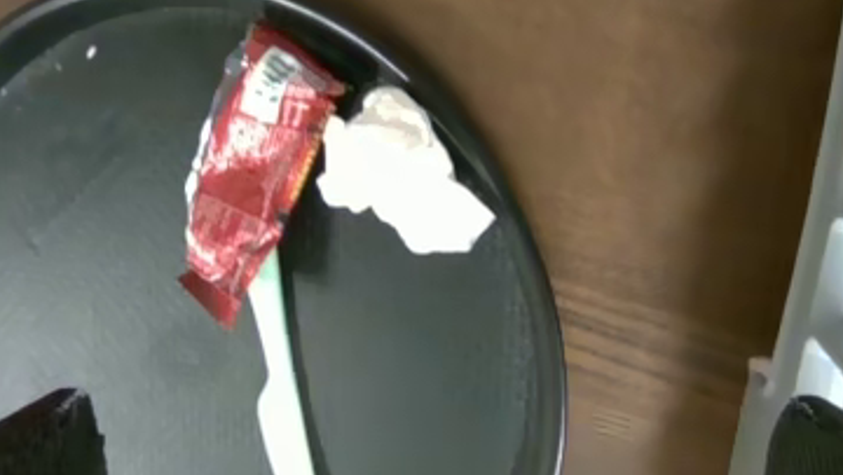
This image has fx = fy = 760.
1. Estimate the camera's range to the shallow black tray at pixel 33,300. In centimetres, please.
39.7
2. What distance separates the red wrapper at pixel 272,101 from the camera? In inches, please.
12.9
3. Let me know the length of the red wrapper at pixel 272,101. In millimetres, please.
123
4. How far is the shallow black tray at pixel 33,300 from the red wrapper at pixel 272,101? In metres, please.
0.186
